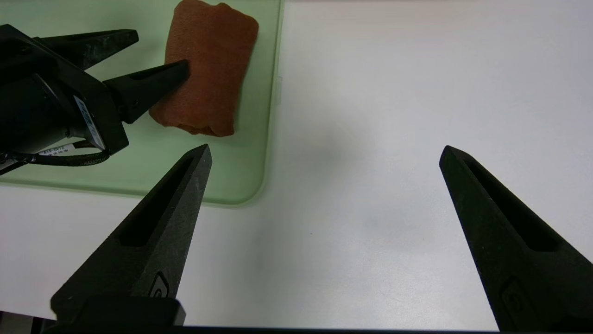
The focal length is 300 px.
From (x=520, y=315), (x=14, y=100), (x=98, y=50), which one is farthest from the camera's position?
(x=98, y=50)

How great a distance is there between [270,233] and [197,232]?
0.256 feet

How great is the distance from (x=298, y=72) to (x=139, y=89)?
160 mm

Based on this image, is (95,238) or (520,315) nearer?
(520,315)

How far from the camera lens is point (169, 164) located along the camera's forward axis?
0.323 metres

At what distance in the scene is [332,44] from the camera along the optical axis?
1.028 feet

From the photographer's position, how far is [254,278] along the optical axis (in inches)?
11.73

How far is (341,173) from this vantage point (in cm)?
29.7

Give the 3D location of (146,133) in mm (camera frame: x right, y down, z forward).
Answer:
(-169, -39, 332)

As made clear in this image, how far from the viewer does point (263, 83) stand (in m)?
0.318

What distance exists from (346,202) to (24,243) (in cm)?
36.6

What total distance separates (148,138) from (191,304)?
18.2 centimetres

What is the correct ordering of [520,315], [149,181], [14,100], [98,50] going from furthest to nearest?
1. [149,181]
2. [98,50]
3. [14,100]
4. [520,315]

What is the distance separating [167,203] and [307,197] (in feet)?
0.715

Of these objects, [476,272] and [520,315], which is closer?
[520,315]

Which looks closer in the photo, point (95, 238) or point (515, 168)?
point (515, 168)

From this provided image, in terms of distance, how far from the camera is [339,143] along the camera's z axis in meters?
0.301

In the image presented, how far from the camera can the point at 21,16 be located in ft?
1.224

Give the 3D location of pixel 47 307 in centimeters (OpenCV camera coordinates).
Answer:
(-27.6, 15.2, 32.7)

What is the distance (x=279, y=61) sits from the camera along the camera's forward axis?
320 mm

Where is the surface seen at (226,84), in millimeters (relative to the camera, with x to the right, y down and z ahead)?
(-67, -78, 275)

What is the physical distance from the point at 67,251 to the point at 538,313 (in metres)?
0.413

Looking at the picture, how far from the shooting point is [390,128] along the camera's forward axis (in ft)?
0.968
